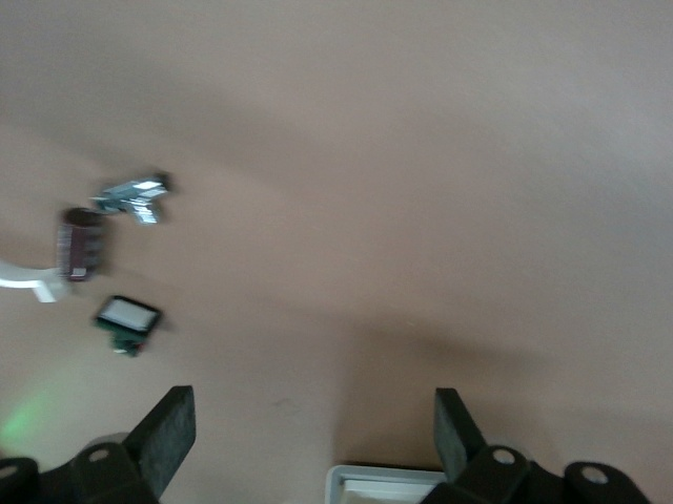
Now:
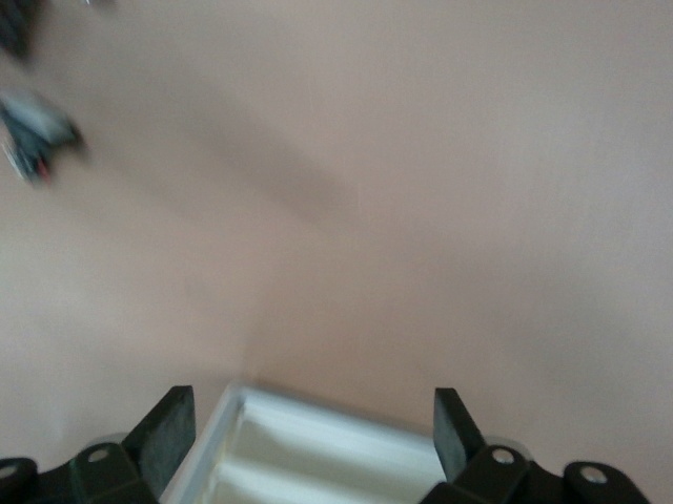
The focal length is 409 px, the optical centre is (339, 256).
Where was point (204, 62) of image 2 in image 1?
[258, 249]
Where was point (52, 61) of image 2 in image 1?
[128, 269]
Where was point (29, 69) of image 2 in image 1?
[112, 280]
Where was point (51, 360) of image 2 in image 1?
hidden
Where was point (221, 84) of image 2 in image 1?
[276, 263]
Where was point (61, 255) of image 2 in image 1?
hidden
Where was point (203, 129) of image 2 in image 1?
[267, 296]
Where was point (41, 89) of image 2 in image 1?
[124, 290]
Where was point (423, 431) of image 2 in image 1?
hidden
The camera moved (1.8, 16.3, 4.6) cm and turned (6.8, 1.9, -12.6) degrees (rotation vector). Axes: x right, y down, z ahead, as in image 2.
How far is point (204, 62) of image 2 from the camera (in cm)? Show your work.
Match in image 1: (258, 249)
Lens distortion: small
With the camera's turn undone = (258, 249) rotated by (-6.8, -1.9, 12.6) degrees = (242, 278)
Disparity in y = 278 - 62 = 216 px
Pixels from centre = 278 - 256 = 22 px
Depth = (focal length · move down - pixels from centre · move ahead) / disparity = (409 · 16.3 - 22 · 4.6) / 216 = (6666.7 - 101.2) / 216 = 6565.5 / 216 = 30.4 cm
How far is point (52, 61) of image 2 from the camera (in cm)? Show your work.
Match in image 1: (128, 269)
Lens distortion: small
With the camera's turn undone = (128, 269) rotated by (-6.8, -1.9, 12.6) degrees = (107, 269)
Disparity in y = 269 - 61 = 208 px
Pixels from centre = 269 - 256 = 13 px
Depth = (focal length · move down - pixels from centre · move ahead) / disparity = (409 · 16.3 - 13 · 4.6) / 208 = (6666.7 - 59.8) / 208 = 6606.9 / 208 = 31.8 cm
